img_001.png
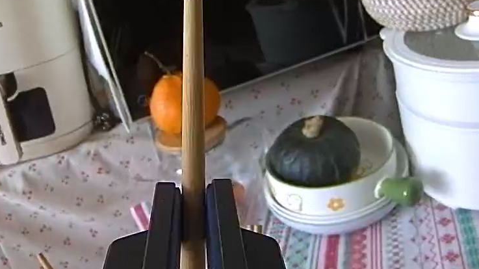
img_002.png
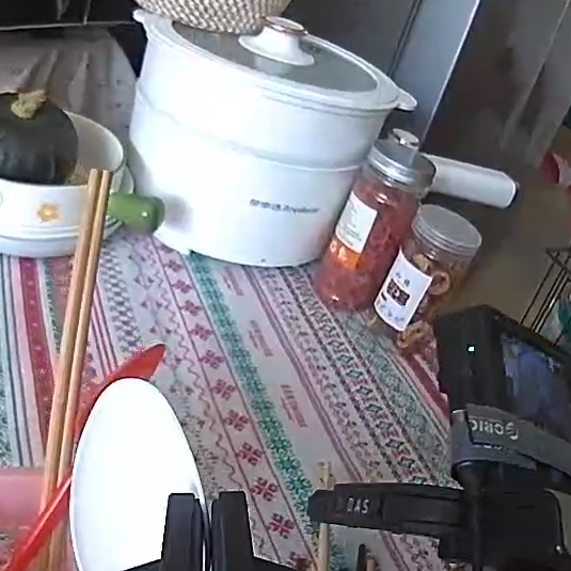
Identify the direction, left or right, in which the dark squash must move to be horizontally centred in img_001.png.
left

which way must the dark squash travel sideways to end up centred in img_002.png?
right

